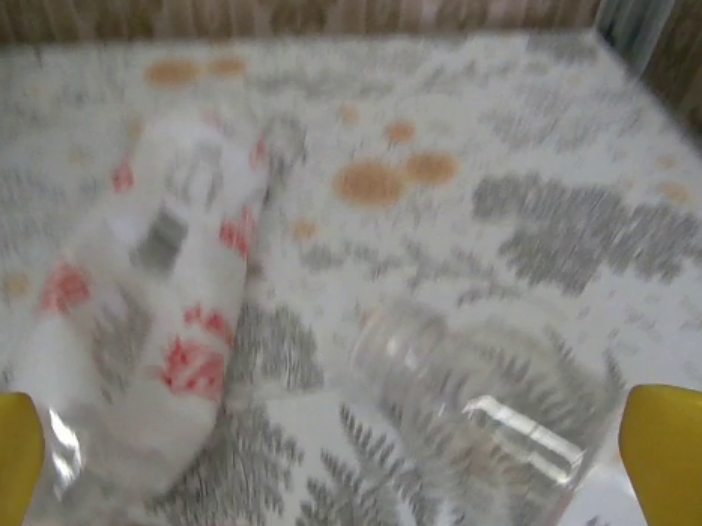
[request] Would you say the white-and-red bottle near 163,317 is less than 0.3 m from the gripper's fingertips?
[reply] Yes.
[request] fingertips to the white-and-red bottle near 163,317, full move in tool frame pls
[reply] Left: 0.065 m, down: 0.072 m, forward: 0.123 m.
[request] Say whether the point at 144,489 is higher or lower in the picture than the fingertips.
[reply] Lower.
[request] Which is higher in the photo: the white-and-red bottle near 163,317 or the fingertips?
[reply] The white-and-red bottle near 163,317.
